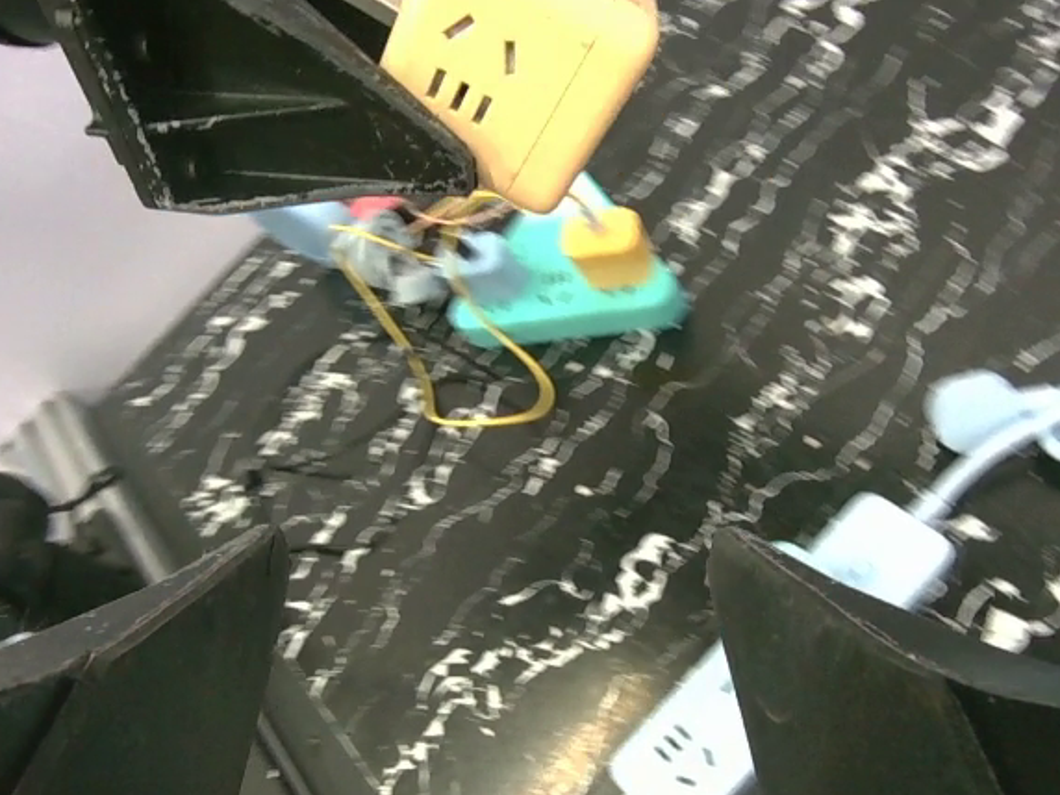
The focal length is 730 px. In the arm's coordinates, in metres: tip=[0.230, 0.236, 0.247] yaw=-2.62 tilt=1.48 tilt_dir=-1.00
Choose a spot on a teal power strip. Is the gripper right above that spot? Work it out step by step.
Teal power strip: pixel (558, 308)
Going straight down, the gripper lands at: (700, 744)
Error right in the picture ≈ -0.048 m
Error up in the picture ≈ 0.263 m
Picture right, in the arm's axes = (cos(yaw), sin(yaw)) = (cos(-2.62), sin(-2.62)) = (-0.867, -0.498)
Picture up, in the arm's axes = (-sin(yaw), cos(yaw)) = (0.498, -0.867)
Move = error right × picture right + error up × picture up = -0.048 × (-0.867, -0.498) + 0.263 × (0.498, -0.867) = (0.173, -0.204) m
Target = tip + move = (0.230, 0.236) + (0.173, -0.204) = (0.403, 0.032) m
Length of the move = √(0.173² + (-0.204)²) = 0.267 m
Lined up (within 0.02 m)? 0.267 ≥ 0.02, so no
